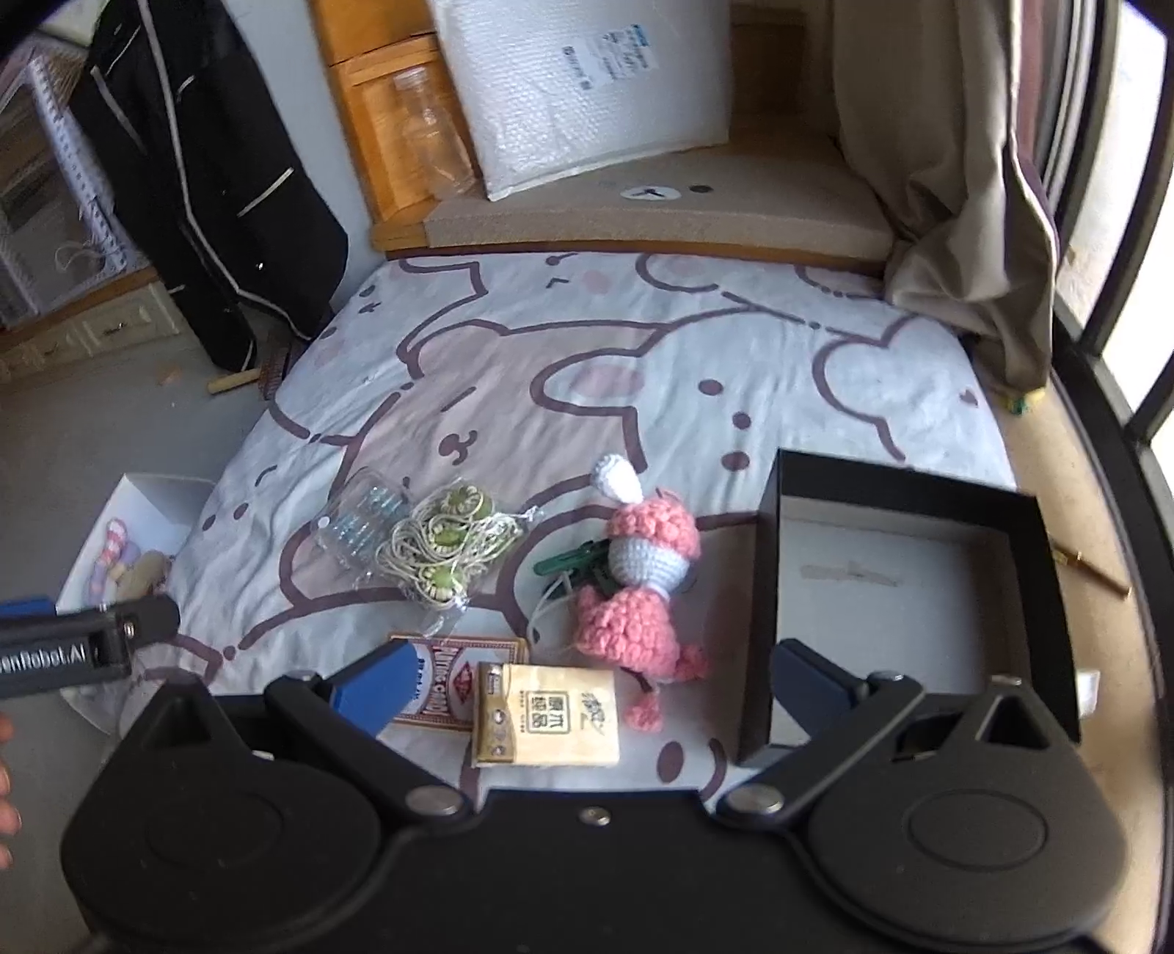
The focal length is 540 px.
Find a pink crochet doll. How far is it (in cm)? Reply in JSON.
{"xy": [629, 630], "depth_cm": 26.2}
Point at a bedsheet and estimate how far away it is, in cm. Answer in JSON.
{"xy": [503, 372], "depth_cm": 43.7}
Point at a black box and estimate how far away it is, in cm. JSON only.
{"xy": [927, 577], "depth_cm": 31.0}
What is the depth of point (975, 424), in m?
0.384
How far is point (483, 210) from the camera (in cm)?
54.0
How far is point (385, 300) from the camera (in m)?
0.549
